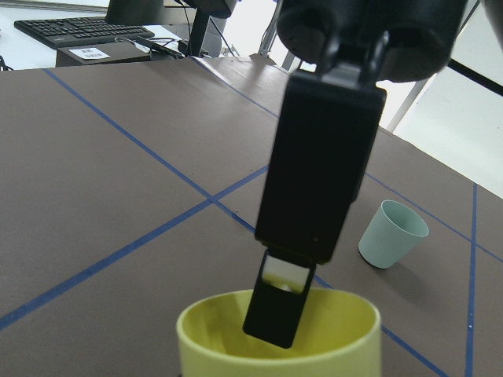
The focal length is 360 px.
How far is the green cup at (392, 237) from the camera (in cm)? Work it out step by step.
True span ≈ 10.1 cm
Edge pixels: (376, 266), (410, 209)
Span in the image = √((410 - 376)² + (266 - 209)²) = 66 px
Distance = focal length · true span / span in the image = 360 · 10.1 / 66 = 55.1 cm
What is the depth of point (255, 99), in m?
0.913
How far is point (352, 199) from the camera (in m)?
0.126
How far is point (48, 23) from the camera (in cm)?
95.1
